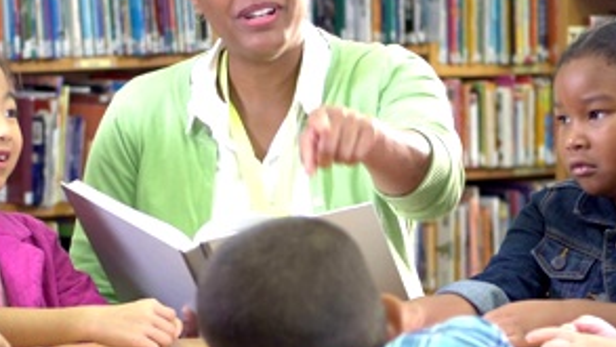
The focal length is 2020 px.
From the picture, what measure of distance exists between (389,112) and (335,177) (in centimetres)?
13

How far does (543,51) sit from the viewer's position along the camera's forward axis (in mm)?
6621

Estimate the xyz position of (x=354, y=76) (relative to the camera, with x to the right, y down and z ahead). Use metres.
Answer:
(0.07, -0.14, 3.01)

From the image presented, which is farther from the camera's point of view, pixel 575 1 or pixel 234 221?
pixel 575 1

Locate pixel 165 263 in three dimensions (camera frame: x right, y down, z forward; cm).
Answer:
(-18, 12, 258)

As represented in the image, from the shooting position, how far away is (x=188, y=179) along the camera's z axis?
300 centimetres

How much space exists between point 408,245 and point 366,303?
1409 mm

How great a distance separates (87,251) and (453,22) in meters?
3.53

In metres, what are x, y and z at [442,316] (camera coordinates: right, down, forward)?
(0.17, 0.18, 2.55)

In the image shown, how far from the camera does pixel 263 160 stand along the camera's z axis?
2.99 m

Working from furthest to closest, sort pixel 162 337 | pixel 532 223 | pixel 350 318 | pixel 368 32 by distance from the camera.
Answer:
pixel 368 32
pixel 532 223
pixel 162 337
pixel 350 318

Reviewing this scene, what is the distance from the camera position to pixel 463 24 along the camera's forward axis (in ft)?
21.0

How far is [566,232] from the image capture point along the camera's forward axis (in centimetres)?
283

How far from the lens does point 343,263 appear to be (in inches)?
65.7

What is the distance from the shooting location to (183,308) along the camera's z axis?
2.64 meters

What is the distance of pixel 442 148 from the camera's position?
9.11 ft

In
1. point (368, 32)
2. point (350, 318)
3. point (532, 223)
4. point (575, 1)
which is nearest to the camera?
point (350, 318)

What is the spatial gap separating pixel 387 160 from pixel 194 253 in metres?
0.29

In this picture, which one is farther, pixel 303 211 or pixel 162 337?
pixel 303 211

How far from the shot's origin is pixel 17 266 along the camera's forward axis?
107 inches

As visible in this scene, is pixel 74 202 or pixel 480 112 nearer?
pixel 74 202

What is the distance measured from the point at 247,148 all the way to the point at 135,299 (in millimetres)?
335

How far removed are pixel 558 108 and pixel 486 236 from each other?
3517 millimetres
